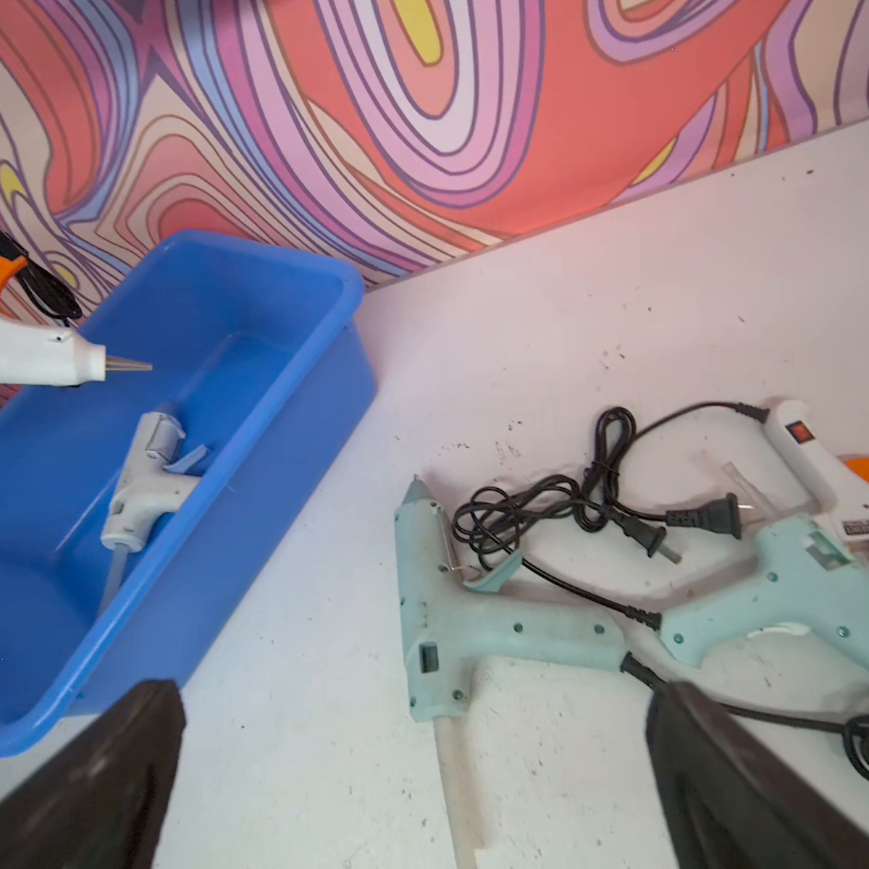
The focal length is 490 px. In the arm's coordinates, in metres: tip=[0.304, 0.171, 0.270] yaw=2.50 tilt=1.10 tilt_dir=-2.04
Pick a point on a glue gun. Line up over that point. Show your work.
Glue gun: pixel (8, 354)
Spot straight below the gripper: (559, 774)
Error right in the image: about -0.237 m
Error up in the image: about 0.165 m
Image right, in the arm's axes = (cos(yaw), sin(yaw)) = (cos(2.50), sin(2.50)) = (-0.801, 0.598)
Image up, in the arm's axes = (-sin(yaw), cos(yaw)) = (-0.598, -0.801)
Move = error right * image right + error up * image up = -0.237 * (-0.801, 0.598) + 0.165 * (-0.598, -0.801) = (0.091, -0.274) m
New position = tip + move = (0.304, 0.171) + (0.091, -0.274) = (0.395, -0.103) m
Length of the move = sqrt(0.091^2 + (-0.274)^2) = 0.289 m
Lined up already (within 0.02 m)? 0.289 >= 0.02, so no
